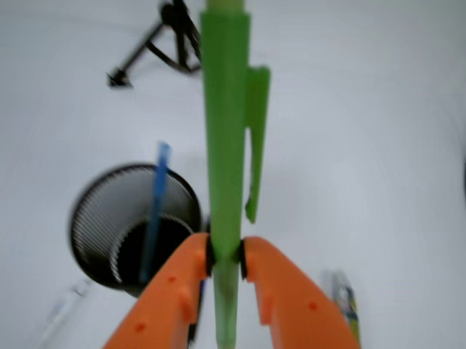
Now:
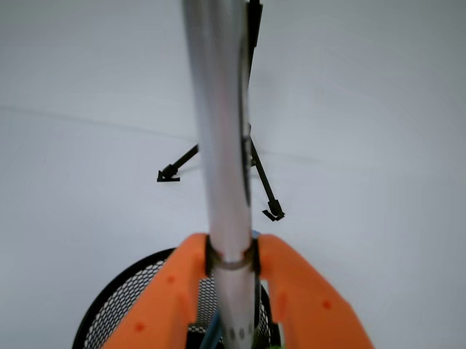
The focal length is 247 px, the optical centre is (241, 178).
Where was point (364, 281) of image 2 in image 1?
[292, 177]
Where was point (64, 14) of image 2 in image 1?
out of view
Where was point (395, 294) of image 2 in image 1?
[313, 185]
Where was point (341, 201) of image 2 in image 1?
[290, 108]
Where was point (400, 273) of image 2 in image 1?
[323, 170]
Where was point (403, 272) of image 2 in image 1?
[325, 169]
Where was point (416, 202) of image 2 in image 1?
[358, 107]
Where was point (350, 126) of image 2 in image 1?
[309, 27]
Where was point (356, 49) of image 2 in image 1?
out of view
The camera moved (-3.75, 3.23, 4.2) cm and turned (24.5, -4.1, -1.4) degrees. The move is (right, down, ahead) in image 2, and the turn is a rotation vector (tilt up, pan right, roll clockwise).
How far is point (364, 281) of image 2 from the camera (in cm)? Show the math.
Same point in image 1: (292, 177)
Lens distortion: small
Without the rotation = (292, 177) rotated by (-24.5, 4.1, 1.4) degrees = (316, 292)
Shift in x = 316 − 364 = -48 px
Pixels from centre = 316 − 241 = 75 px
Depth = (focal length × move right − pixels from centre × move ahead) ÷ shift = (247 × (-3.75) − 75 × 4.2) ÷ (-48) = (-926.25 − 315) ÷ (-48) = -1241.25 ÷ (-48) = 25.9 cm
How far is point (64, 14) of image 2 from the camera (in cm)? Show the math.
Same point in image 1: out of view, so can't triangulate
Depth ≈ 37.4 cm
